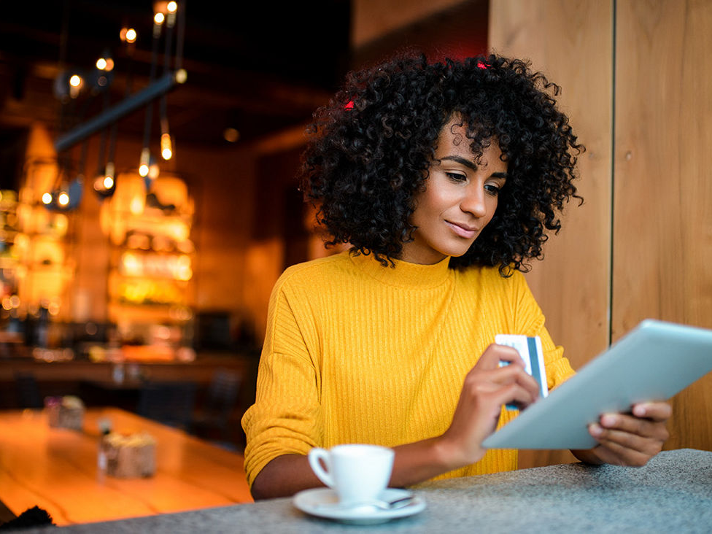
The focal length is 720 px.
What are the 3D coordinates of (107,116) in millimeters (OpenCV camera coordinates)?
(-1672, -1017, 4986)

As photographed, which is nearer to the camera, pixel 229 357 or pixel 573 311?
pixel 573 311

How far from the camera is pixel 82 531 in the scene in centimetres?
85

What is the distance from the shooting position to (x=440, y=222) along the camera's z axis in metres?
1.50

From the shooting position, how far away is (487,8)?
299 cm

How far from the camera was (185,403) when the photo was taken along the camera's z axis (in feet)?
20.4

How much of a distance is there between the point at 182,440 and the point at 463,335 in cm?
270

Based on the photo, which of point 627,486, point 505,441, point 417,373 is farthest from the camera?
point 417,373

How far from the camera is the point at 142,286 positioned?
10.7 metres

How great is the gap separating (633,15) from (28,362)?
633 cm

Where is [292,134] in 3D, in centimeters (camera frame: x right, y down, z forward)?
(-90, -188, 1033)

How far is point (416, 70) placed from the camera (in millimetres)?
1654

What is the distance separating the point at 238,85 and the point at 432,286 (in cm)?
621

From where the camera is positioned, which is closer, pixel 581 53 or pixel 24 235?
pixel 581 53

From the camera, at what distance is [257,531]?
0.87 meters

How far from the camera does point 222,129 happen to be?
1003 cm

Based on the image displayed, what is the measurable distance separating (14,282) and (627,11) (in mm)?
10084

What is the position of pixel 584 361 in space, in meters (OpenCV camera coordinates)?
(0.73, 0.30, 2.26)

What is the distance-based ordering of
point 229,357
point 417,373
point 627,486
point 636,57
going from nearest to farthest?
1. point 627,486
2. point 417,373
3. point 636,57
4. point 229,357

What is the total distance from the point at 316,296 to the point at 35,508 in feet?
2.21

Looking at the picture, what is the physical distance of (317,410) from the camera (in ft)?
4.53

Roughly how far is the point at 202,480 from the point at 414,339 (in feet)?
5.71

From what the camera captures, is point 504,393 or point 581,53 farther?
point 581,53
